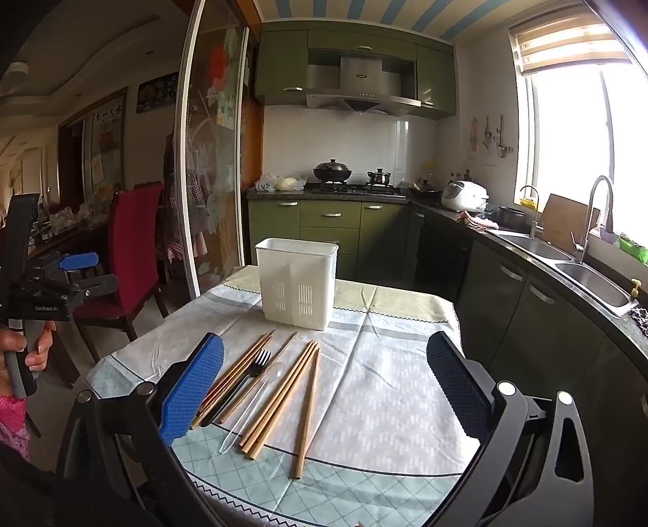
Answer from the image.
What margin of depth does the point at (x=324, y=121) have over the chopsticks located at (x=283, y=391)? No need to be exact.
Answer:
1.7m
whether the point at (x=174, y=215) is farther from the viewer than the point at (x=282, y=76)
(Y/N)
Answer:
N
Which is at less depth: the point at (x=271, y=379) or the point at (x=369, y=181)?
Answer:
the point at (x=271, y=379)
